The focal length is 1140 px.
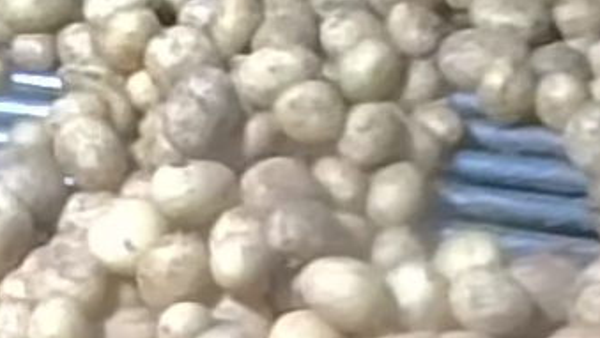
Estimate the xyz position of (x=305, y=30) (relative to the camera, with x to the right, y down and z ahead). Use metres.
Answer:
(0.003, -0.097, 0.810)

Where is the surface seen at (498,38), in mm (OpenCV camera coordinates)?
(136, -91, 809)

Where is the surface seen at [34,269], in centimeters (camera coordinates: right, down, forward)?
(-14.8, 5.6, 62.4)

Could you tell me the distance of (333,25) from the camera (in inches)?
31.78

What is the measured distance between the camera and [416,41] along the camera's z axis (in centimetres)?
80.6

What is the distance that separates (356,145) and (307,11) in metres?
0.157

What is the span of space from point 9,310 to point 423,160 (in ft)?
0.913

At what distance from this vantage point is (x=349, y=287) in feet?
2.014

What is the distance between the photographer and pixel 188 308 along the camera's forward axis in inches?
23.89

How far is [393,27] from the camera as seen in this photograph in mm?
815

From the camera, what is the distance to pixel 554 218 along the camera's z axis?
72.8 cm

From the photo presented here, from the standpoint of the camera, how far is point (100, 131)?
27.70 inches

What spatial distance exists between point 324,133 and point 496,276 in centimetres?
13.7

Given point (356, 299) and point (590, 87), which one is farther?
point (590, 87)

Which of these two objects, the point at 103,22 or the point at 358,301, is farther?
the point at 103,22

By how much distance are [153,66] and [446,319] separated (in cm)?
25.7

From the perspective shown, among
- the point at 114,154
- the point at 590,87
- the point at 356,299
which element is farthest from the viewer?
the point at 590,87

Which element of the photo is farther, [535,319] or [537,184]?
[537,184]

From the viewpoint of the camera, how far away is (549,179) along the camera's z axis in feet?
2.455

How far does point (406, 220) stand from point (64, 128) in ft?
0.724

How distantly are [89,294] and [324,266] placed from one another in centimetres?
13.1

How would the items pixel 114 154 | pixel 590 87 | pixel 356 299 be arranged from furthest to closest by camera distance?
pixel 590 87
pixel 114 154
pixel 356 299

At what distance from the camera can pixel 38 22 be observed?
0.810 m
